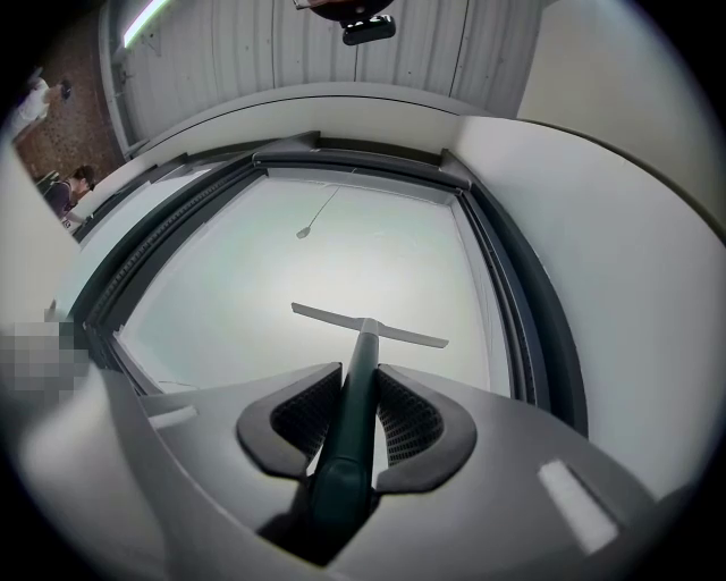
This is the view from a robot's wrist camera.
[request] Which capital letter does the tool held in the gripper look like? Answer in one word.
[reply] T
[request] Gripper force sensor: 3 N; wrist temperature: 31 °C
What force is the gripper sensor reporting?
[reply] The gripper force sensor reports 3 N.
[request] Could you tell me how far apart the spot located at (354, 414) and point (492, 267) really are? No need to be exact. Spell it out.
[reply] Thirty-five centimetres
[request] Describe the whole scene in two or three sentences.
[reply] A wide fisheye view shows a gripper with two dark, mesh-lined fingers holding a dark green handled tool with a wide, flat grey crosspiece. Beyond it is a pale, glossy panel with a dark frame, and a ribbed grey metal wall is at the top. People are partly visible at the left edge near a brown surface.
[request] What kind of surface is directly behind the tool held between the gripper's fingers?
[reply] A smooth, pale, glossy panel
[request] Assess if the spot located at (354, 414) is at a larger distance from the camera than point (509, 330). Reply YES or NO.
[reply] NO
